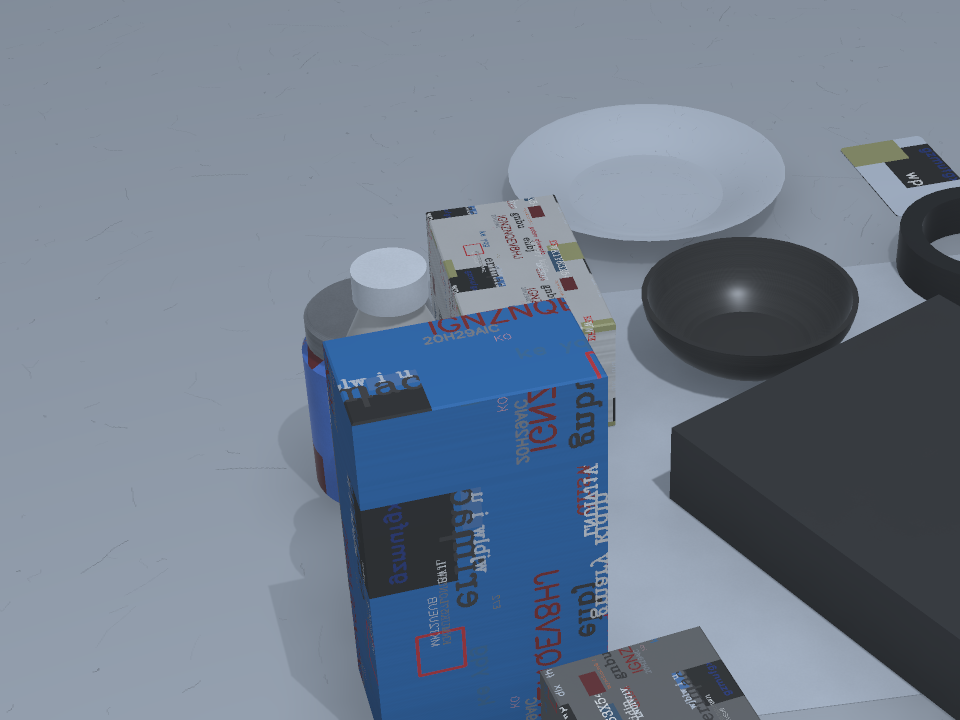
Input: So how far away from us is the bowl at (748, 305) in this picture? Answer in a sentence.
Output: The camera sees the bowl at (748, 305) at a depth of 38.6 in.
Input: Guess how far the spot at (620, 657) is from the lens. Answer in a sentence.
Output: The distance between the lens and the spot at (620, 657) is 26.5 in.
Input: the spot at (455, 53) vs the box at (472, 507), which is further away
Answer in a sentence.
Output: Seen from the camera, of the spot at (455, 53) and the box at (472, 507) the further one is the spot at (455, 53).
Input: Estimate how far the box at (472, 507) lies from the plate at (649, 171) in the physical scene. Reply in plain English.
Output: Straight-line distance, the plate at (649, 171) to the box at (472, 507): 18.9 in.
